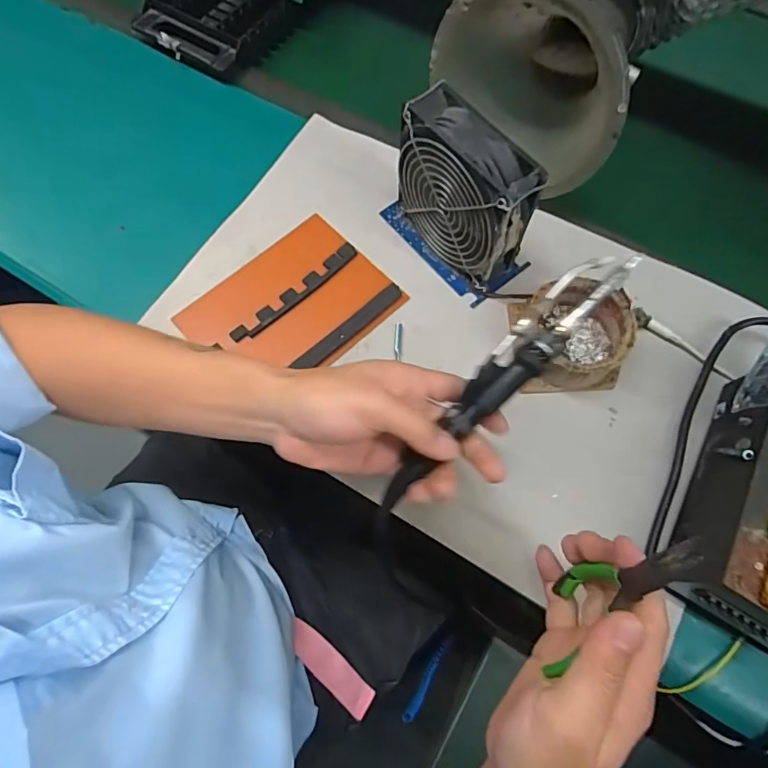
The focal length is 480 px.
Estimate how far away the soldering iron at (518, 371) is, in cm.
30.0
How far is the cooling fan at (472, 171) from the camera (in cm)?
40.3
